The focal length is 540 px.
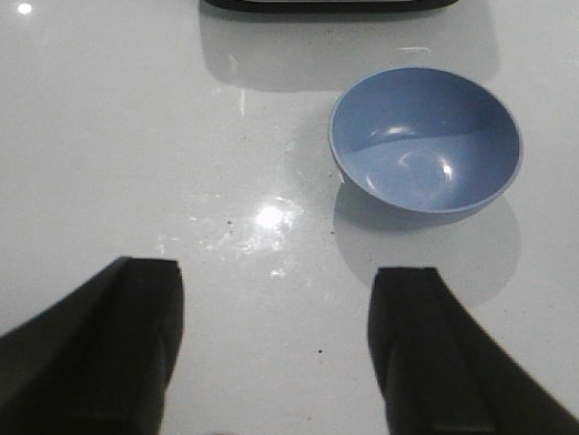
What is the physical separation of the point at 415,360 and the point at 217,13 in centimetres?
51.3

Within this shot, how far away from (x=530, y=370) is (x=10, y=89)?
477 mm

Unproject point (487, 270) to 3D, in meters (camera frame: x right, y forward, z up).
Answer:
(0.139, 0.390, -0.037)

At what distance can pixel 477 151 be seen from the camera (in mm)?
416

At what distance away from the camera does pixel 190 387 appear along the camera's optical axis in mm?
353

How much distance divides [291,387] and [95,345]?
0.276 m

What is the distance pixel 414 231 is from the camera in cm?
40.8

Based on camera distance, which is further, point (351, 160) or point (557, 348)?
point (351, 160)

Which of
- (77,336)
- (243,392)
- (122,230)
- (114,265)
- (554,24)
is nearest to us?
(77,336)

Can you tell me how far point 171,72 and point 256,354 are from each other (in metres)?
0.275

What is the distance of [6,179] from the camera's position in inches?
17.23

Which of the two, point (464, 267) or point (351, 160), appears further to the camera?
point (351, 160)

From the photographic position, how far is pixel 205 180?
43.3 centimetres

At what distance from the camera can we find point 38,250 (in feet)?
1.326

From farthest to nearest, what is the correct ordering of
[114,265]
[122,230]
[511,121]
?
[122,230] → [511,121] → [114,265]

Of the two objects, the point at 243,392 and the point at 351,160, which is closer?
the point at 243,392

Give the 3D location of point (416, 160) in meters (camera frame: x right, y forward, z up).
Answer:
(0.102, 0.434, 0.046)

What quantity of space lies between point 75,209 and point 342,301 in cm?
21.5

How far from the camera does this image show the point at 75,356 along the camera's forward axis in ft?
0.278

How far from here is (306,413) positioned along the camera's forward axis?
344 mm

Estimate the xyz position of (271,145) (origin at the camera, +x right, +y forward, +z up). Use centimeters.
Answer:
(-1.5, 45.1, 6.0)

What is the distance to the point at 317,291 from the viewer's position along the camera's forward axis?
38.4cm
